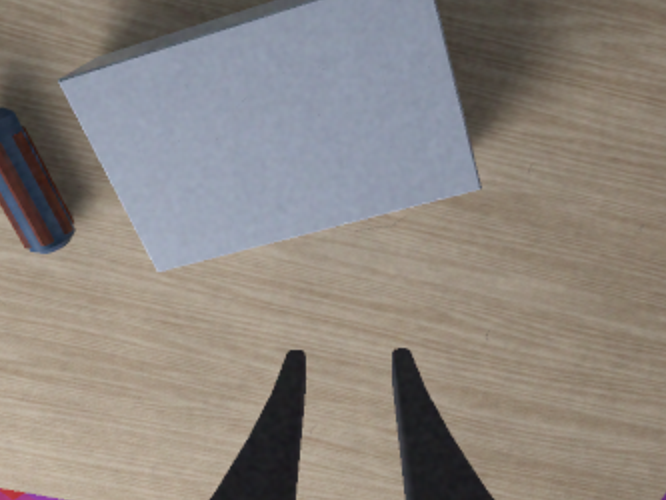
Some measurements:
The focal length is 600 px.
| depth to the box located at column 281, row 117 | 192 millimeters |
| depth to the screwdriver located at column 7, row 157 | 221 millimeters |
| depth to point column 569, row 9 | 198 millimeters |
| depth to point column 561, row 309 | 265 millimeters |
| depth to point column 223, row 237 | 217 millimeters |
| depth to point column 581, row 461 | 313 millimeters |
